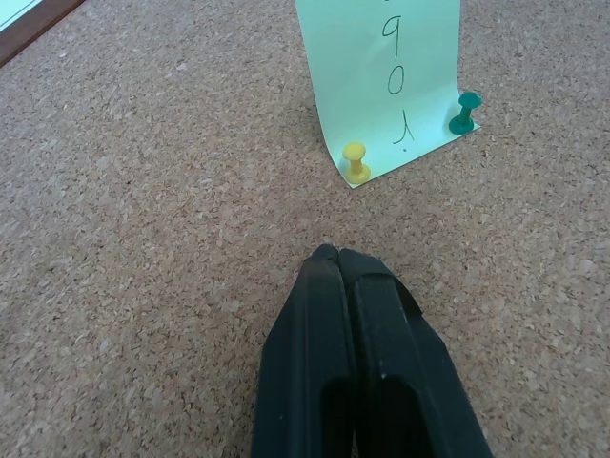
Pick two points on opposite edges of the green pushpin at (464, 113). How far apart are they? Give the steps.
Real size ≈ 1.5 cm
Endpoints: (458, 135), (471, 92)
Size in the image = √((471 - 458)² + (135 - 92)²) = 45 px
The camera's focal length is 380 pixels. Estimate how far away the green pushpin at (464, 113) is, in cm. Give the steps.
Distance = focal length × real size / size in the image = 380 × 1.5 / 45 = 12.7 cm
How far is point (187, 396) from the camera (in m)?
0.093
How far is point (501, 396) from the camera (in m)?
0.089
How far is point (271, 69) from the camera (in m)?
0.152
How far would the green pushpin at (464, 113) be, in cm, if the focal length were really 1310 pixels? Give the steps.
Distance = focal length × real size / size in the image = 1310 × 1.5 / 45 = 43.7 cm
